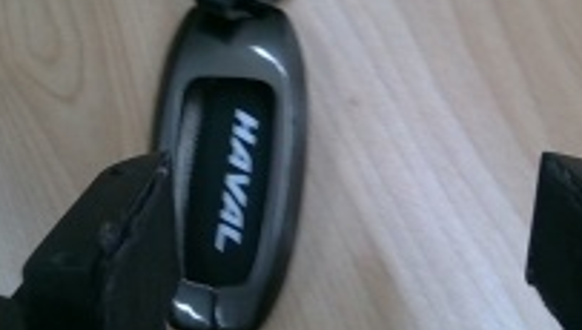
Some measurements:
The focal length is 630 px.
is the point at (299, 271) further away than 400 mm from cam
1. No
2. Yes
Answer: 1. No
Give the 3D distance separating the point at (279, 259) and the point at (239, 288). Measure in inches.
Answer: 0.5 in
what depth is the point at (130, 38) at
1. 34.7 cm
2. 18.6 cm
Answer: 2. 18.6 cm
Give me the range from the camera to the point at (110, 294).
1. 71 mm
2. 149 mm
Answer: 1. 71 mm
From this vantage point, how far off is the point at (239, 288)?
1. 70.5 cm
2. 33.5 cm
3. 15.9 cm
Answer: 3. 15.9 cm
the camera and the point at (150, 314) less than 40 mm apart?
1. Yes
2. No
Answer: 2. No
